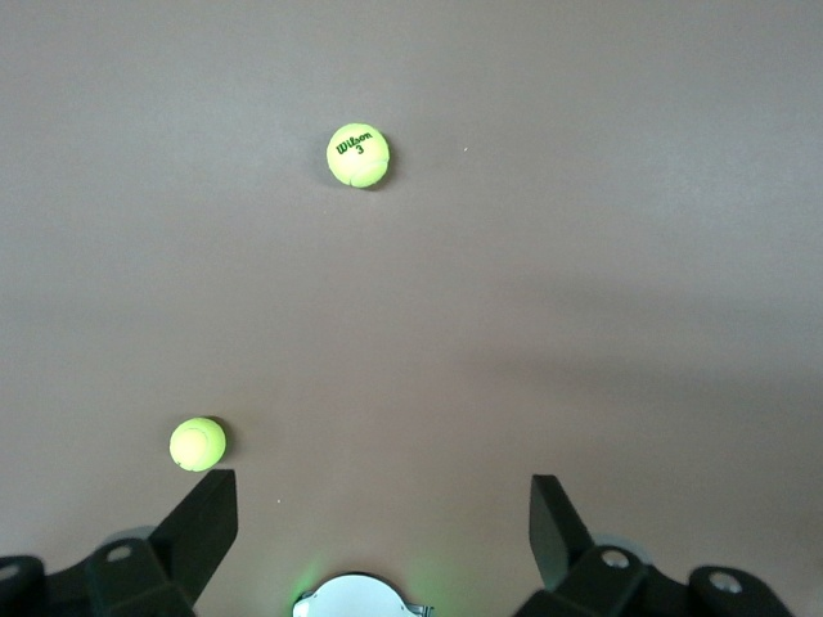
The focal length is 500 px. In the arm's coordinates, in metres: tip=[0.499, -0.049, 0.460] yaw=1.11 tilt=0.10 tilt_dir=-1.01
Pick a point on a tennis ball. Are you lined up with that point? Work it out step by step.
Tennis ball: at (358, 148)
Going straight down, the gripper lands at: (427, 298)
Error right in the image ~ -0.069 m
Error up in the image ~ 0.172 m
Image right, in the arm's axes = (cos(yaw), sin(yaw)) = (cos(1.11), sin(1.11)) = (0.445, 0.896)
Image up, in the arm's axes = (-sin(yaw), cos(yaw)) = (-0.896, 0.445)
Move = error right * image right + error up * image up = -0.069 * (0.445, 0.896) + 0.172 * (-0.896, 0.445) = (-0.185, 0.015) m
New position = tip + move = (0.499, -0.049) + (-0.185, 0.015) = (0.314, -0.034) m
Length of the move = sqrt((-0.185)**2 + 0.015**2) = 0.186 m
Lined up (within 0.02 m)? 0.186 >= 0.02, so no
